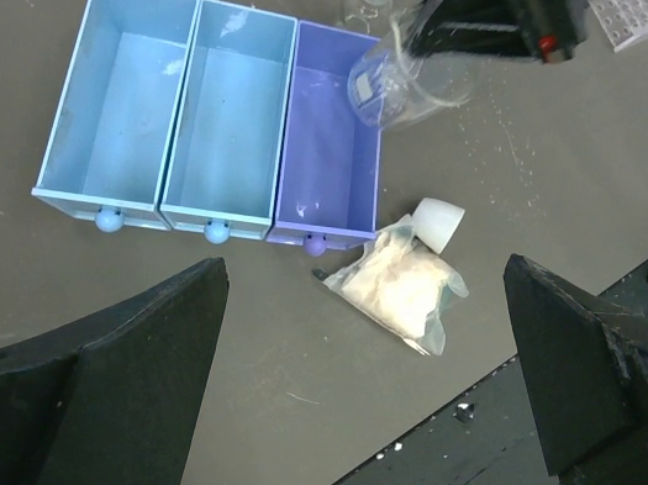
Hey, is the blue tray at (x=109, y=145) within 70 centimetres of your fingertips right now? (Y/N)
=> Y
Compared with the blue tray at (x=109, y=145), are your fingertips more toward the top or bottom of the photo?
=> The fingertips are closer to the bottom edge than the blue tray at (x=109, y=145).
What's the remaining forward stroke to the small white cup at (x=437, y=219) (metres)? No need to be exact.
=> The small white cup at (x=437, y=219): 0.18 metres.
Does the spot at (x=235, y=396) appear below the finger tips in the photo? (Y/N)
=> Y.
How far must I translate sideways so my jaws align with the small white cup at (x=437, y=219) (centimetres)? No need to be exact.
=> 6 centimetres to the right, approximately.
